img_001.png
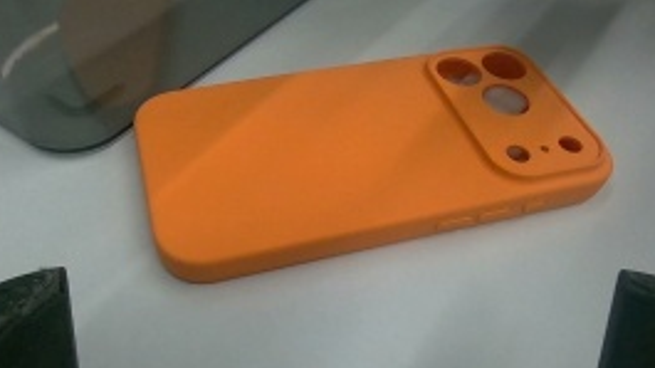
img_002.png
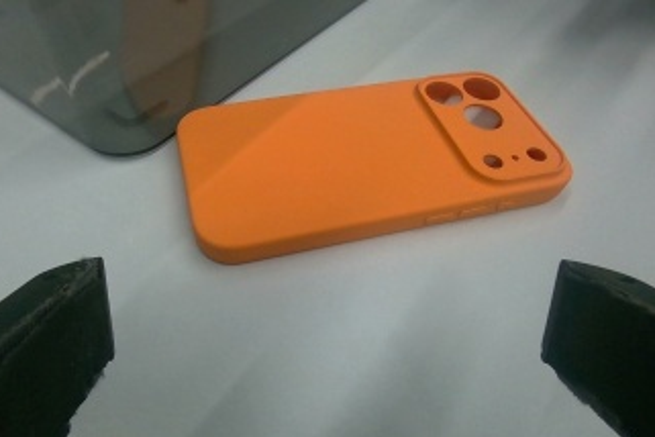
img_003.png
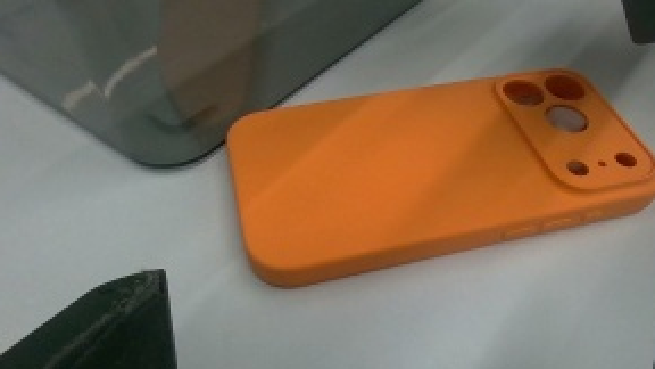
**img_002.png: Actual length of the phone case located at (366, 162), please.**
It's about 15.0 centimeters long.

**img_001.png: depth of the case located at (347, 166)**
It's about 17.2 centimeters away.

